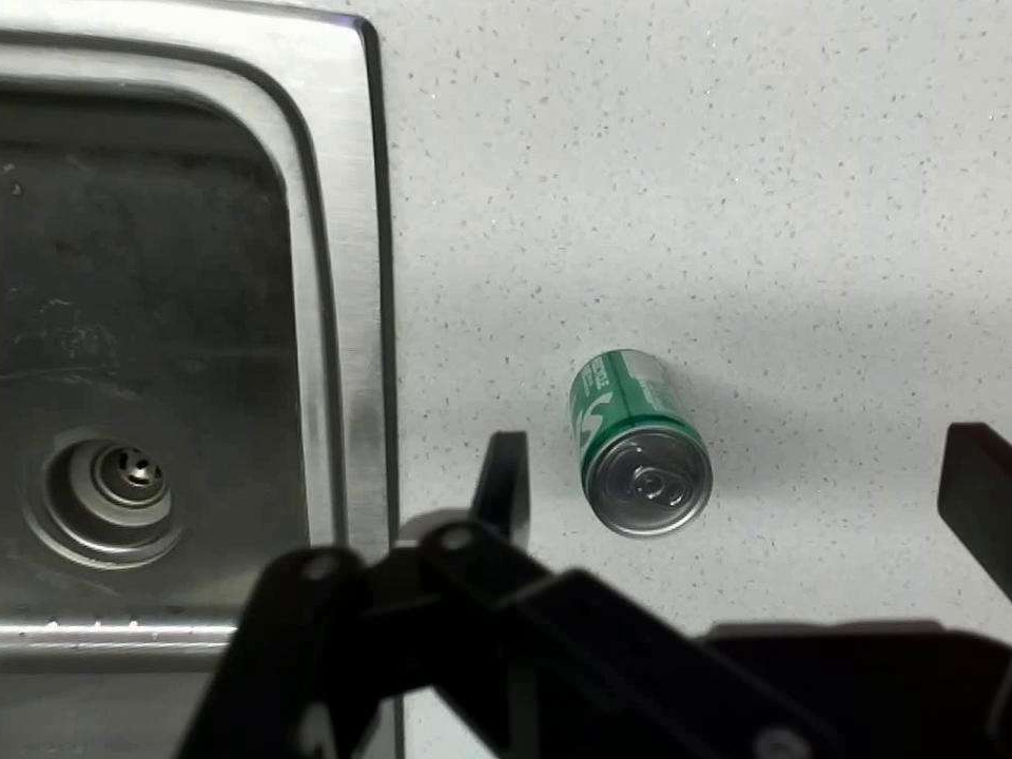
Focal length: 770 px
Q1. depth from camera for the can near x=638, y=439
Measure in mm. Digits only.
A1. 313

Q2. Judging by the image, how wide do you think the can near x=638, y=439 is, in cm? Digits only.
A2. 5.0

